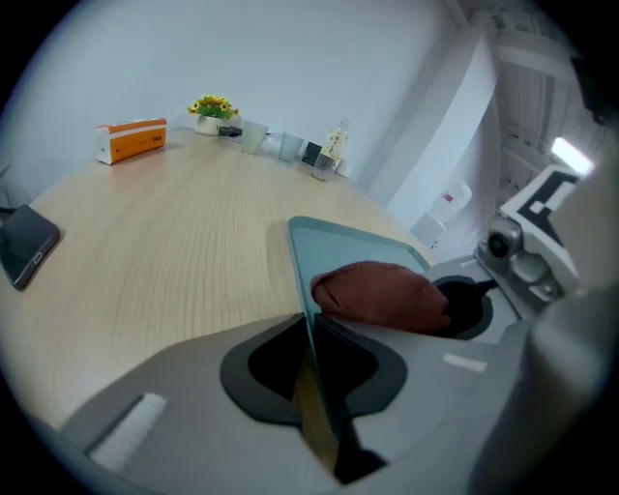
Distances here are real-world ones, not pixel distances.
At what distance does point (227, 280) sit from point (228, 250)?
33 mm

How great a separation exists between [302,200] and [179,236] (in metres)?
0.219

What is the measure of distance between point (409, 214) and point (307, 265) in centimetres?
130.1

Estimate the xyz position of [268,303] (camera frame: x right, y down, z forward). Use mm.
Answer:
(-32, 46, 110)

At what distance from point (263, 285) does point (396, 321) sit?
0.104 meters

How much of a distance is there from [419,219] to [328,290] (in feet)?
5.768

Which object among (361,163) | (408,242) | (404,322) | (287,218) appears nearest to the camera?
(404,322)

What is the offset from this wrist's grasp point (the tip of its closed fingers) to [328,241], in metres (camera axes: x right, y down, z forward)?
(0.021, -0.060, 0.107)

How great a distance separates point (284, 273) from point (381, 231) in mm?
303

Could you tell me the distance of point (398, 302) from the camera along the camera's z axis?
8.0cm

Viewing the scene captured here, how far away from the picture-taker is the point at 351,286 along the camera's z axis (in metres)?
0.102

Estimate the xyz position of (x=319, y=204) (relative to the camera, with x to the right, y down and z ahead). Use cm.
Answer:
(2.3, -8.8, 30.6)

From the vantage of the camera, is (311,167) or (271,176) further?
(311,167)

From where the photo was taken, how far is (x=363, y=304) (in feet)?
0.312

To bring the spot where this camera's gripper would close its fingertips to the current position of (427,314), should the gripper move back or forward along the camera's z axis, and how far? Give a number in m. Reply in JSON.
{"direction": "back", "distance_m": 0.045}

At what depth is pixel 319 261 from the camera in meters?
0.176

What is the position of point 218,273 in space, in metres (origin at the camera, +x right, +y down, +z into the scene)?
(-0.075, 0.023, 0.108)

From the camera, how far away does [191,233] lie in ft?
0.397

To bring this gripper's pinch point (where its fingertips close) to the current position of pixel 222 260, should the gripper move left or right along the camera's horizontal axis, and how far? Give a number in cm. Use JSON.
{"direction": "left", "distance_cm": 8.4}

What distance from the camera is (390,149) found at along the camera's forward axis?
905 mm

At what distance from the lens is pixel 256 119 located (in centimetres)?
57.9

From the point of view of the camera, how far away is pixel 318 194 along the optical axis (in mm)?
352

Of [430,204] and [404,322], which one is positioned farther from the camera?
[430,204]

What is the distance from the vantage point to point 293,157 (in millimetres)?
501

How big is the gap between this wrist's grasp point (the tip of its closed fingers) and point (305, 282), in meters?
0.040

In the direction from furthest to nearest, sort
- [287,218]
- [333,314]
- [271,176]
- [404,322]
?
[271,176], [287,218], [333,314], [404,322]

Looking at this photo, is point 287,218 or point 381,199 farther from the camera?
point 381,199
